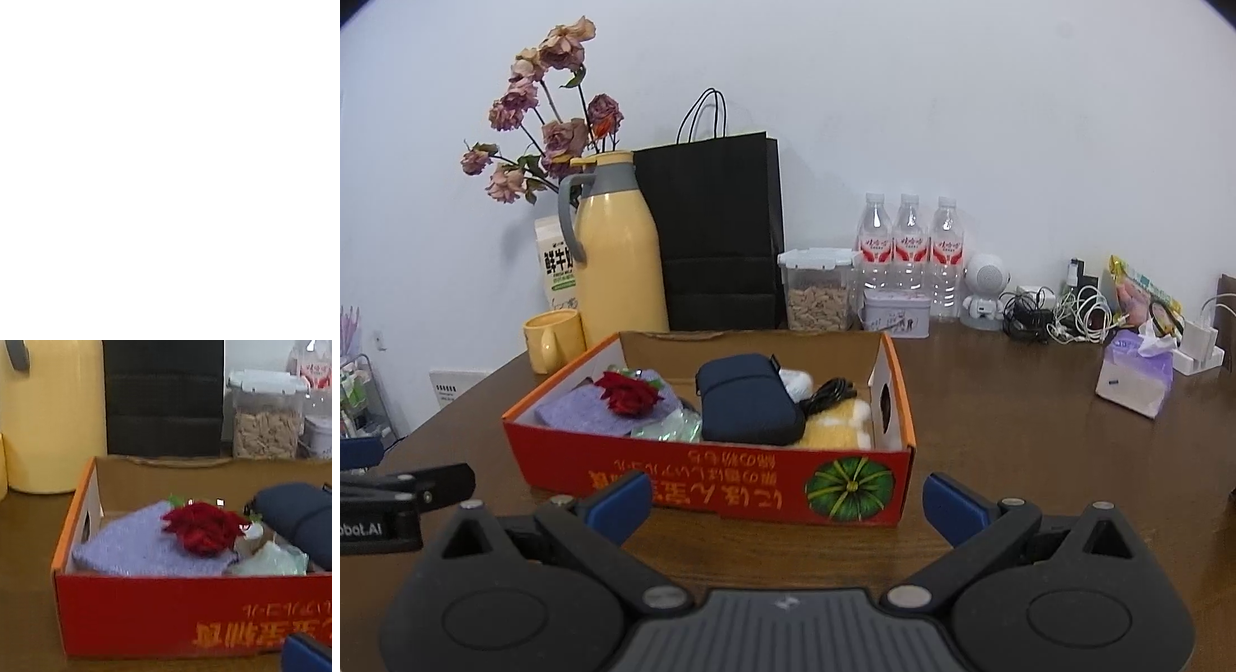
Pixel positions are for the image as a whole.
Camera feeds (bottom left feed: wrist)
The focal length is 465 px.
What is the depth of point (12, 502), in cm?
55.1
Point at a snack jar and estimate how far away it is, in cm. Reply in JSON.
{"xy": [266, 422], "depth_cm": 64.5}
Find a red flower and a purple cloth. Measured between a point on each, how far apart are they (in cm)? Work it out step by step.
Red flower: at (201, 527), depth: about 31.5 cm
Purple cloth: at (139, 546), depth: about 33.3 cm
Gap across the image: about 4.4 cm
Depth gap = 33.3 - 31.5 = 1.8 cm
Straight-line distance = sqrt(gap across the image^2 + depth gap^2) = sqrt(4.4^2 + 1.8^2) = 4.8 cm
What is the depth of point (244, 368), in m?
0.743
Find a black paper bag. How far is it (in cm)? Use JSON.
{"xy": [160, 344], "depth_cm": 62.7}
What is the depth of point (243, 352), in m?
0.731
